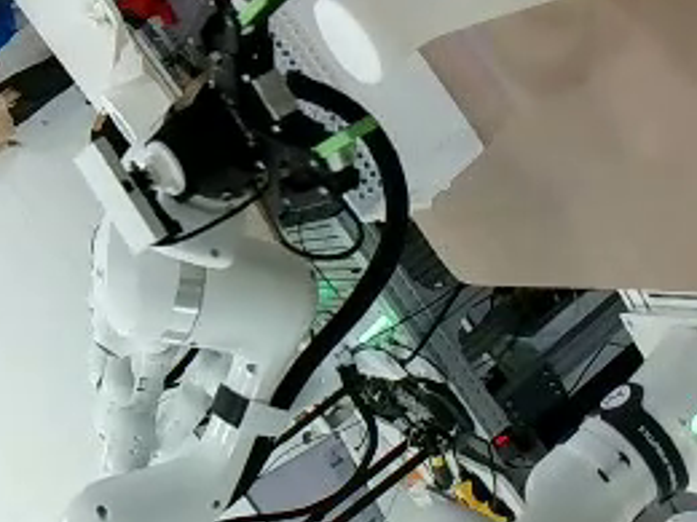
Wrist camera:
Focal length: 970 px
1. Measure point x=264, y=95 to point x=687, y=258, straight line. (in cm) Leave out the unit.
31.6
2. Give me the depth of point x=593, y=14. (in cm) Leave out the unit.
58.2
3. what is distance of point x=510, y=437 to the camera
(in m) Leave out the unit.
2.009
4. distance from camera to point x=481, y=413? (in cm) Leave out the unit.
198.0
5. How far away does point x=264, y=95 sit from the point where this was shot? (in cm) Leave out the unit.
60.6
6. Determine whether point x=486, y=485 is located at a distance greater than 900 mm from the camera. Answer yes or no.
Yes.
